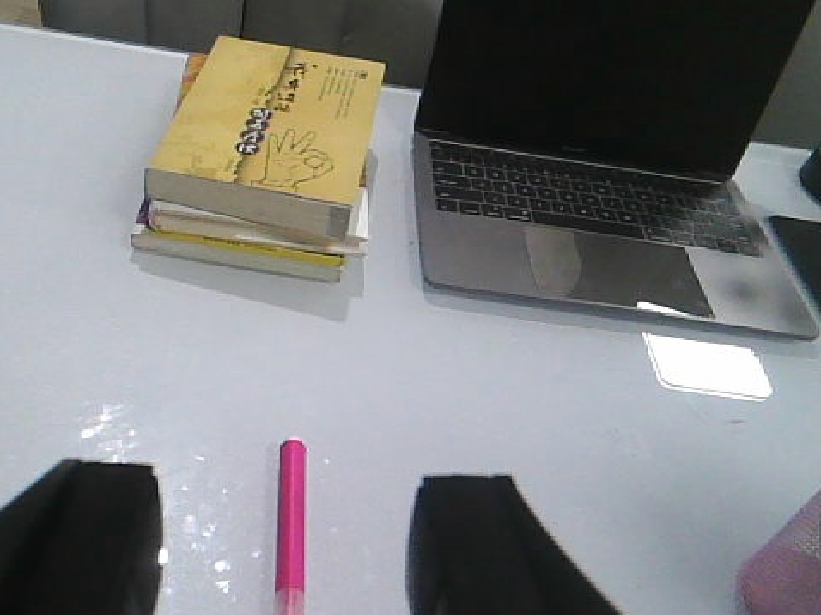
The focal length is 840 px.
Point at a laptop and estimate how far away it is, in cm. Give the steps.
Pixel: (598, 88)
Endpoints: (414, 133), (745, 146)
Size in pixels = √((745 - 414)² + (146 - 133)²) = 331 px
Physical size ≈ 29.8 cm
Distance from the camera = focal length × physical size / size in pixels = 840 × 29.8 / 331 = 75.6 cm
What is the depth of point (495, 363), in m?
0.577
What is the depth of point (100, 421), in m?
0.493
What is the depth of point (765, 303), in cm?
65.6
